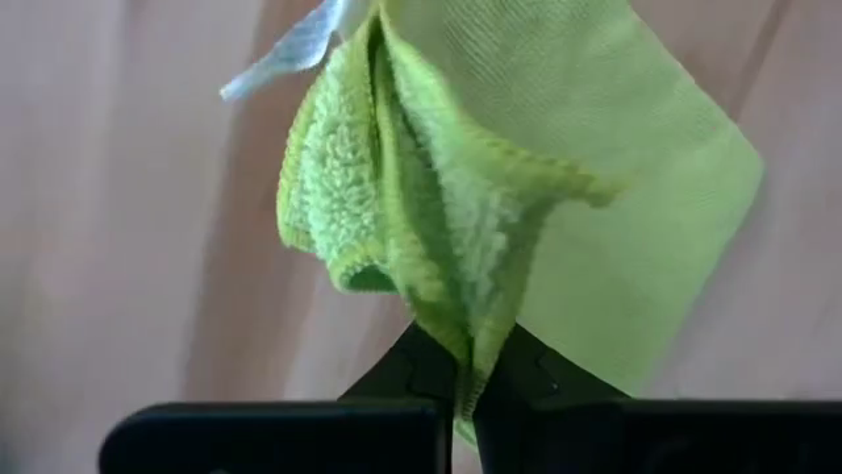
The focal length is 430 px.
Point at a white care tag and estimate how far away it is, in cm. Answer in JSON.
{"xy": [296, 53], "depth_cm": 14.7}
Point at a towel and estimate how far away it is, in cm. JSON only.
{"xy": [495, 157], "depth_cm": 8.4}
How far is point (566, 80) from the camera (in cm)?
15.6
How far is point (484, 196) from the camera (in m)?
0.083
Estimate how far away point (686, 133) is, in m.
0.165
